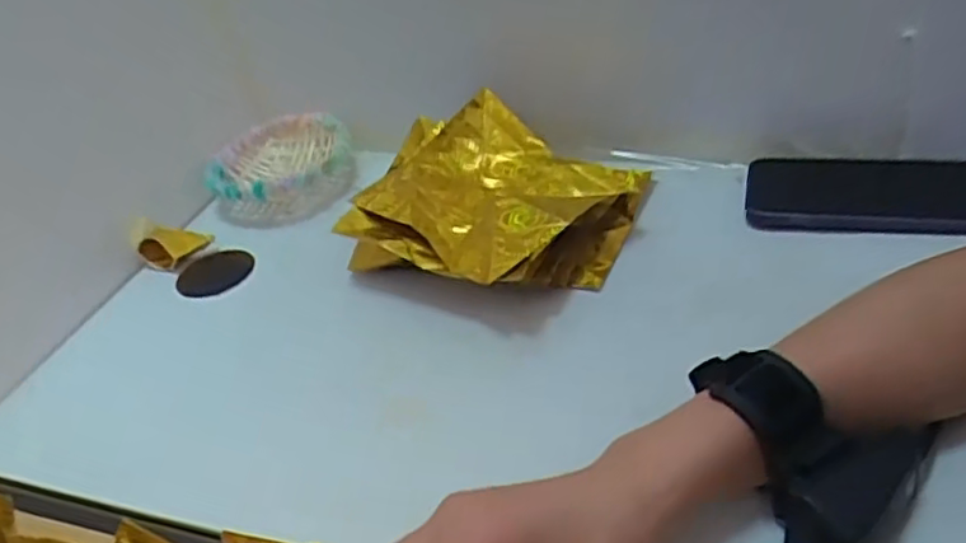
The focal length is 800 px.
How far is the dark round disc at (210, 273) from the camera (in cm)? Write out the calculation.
Opposite edges: (176, 289), (254, 257)
True size ≈ 6.3 cm
Apparent size = √((254 − 176)² + (289 − 257)²) = 84 px
Depth = focal length × true size / apparent size = 800 × 6.3 / 84 = 60.0 cm
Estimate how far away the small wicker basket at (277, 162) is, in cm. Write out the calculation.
Opposite edges: (207, 185), (347, 129)
True size ≈ 12.8 cm
Apparent size = √((347 − 207)² + (185 − 129)²) = 151 px
Depth = focal length × true size / apparent size = 800 × 12.8 / 151 = 67.8 cm
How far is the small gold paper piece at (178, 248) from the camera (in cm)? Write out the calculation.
Opposite edges: (144, 232), (209, 245)
True size ≈ 5.0 cm
Apparent size = √((209 − 144)² + (245 − 232)²) = 66 px
Depth = focal length × true size / apparent size = 800 × 5.0 / 66 = 60.6 cm
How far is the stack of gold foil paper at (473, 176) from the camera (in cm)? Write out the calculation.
Opposite edges: (356, 194), (649, 192)
True size ≈ 19.9 cm
Apparent size = √((649 − 356)² + (194 − 192)²) = 293 px
Depth = focal length × true size / apparent size = 800 × 19.9 / 293 = 54.3 cm
